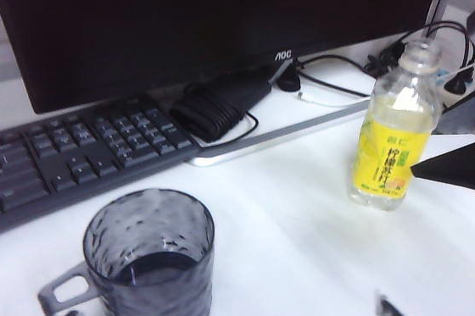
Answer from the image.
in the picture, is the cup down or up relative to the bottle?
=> Down.
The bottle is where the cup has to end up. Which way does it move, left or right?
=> Right.
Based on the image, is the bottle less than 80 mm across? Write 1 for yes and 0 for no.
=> 1
